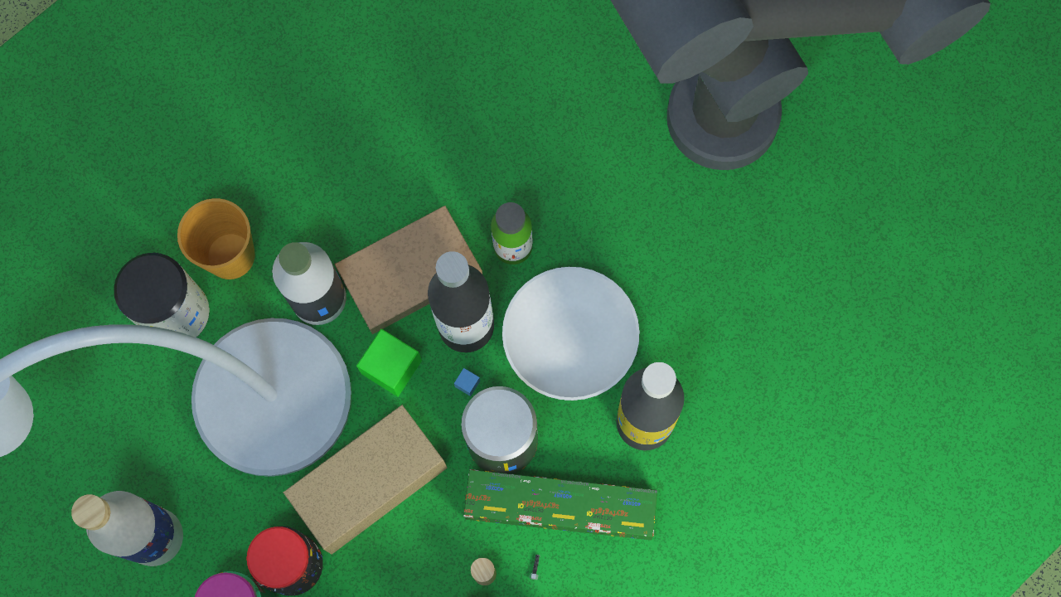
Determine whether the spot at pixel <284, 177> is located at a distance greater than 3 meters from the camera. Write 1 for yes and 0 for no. 0
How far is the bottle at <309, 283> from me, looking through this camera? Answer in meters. 1.52
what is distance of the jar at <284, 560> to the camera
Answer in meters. 1.48
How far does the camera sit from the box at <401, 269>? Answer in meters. 1.63
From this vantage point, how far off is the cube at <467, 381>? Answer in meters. 1.60
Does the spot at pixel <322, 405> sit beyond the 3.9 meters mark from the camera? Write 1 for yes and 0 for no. 0
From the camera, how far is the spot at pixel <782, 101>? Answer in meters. 1.69
